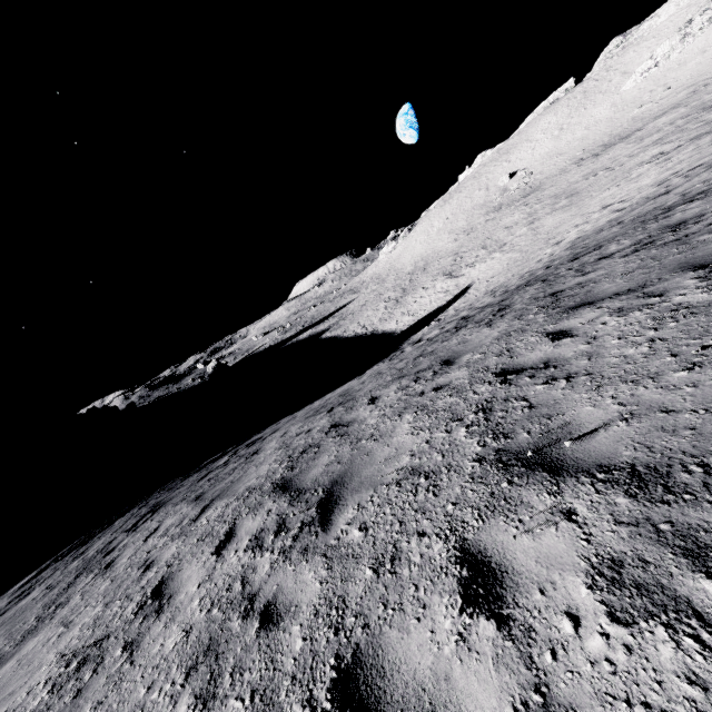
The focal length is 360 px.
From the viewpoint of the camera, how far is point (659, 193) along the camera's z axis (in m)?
14.1

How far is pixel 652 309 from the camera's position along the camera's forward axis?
4426 millimetres

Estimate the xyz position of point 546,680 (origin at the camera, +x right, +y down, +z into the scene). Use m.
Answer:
(0.94, 1.59, 1.75)

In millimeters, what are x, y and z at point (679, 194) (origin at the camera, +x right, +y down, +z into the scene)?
(9802, -4909, 10797)

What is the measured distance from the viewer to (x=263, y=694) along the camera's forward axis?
2.54 meters

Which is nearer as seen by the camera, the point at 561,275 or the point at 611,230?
the point at 561,275

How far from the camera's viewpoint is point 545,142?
5925cm

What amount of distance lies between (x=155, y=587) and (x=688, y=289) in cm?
813

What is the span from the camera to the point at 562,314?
20.1 ft

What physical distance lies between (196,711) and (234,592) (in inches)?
46.2

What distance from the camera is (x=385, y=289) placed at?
213 ft

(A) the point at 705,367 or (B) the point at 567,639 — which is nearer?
(B) the point at 567,639

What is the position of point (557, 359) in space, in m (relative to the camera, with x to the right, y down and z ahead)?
(2.64, 0.05, 4.65)

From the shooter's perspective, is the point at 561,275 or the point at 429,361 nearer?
the point at 429,361

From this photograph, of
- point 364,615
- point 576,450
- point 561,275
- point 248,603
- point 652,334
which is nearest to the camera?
point 364,615

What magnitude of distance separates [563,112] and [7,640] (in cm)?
8260

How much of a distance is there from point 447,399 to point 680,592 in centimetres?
372

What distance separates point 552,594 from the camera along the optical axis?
2.07 metres

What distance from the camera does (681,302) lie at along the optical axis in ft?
13.8

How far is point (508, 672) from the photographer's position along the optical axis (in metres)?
1.86

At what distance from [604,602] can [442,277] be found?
45.0 m

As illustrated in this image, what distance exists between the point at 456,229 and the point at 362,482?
66.9 metres

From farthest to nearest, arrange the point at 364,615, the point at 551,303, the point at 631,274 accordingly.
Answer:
the point at 551,303 → the point at 631,274 → the point at 364,615
